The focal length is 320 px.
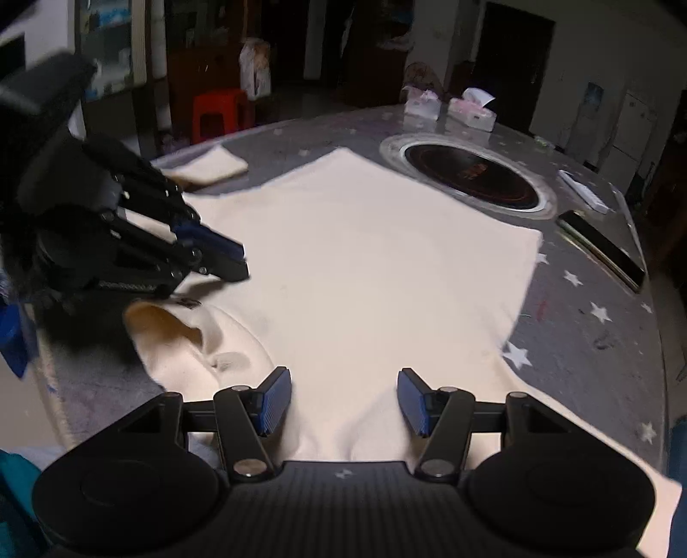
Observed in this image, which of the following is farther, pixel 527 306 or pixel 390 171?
pixel 390 171

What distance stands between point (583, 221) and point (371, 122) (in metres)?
0.452

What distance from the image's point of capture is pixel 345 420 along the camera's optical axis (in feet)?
0.506

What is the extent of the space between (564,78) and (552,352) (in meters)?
4.929

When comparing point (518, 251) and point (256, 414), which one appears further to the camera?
point (518, 251)

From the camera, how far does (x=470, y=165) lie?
491 millimetres

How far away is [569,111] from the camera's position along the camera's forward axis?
9.916 ft

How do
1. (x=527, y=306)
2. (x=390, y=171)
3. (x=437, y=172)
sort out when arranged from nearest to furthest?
1. (x=527, y=306)
2. (x=390, y=171)
3. (x=437, y=172)

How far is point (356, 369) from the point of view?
178mm

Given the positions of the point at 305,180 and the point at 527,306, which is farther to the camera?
the point at 305,180

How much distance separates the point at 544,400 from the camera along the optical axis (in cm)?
17.7

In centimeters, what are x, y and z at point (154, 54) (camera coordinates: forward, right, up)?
(115.3, -106.1, 135.8)

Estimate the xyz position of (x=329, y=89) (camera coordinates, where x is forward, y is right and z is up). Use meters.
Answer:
(3.873, -0.199, 2.958)

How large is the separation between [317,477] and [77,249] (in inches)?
5.56

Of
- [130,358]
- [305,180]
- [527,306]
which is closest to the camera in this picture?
[130,358]

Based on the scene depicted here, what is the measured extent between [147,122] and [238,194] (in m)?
1.769

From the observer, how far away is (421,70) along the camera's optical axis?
3.317 metres

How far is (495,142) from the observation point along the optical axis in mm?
646

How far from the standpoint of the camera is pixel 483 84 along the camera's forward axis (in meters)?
3.533

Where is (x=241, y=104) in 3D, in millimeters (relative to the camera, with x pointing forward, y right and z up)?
(1707, -656, 1239)

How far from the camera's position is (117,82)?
104.8 centimetres

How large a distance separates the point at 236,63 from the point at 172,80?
1.726 ft

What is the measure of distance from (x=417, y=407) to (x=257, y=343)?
10.8 centimetres
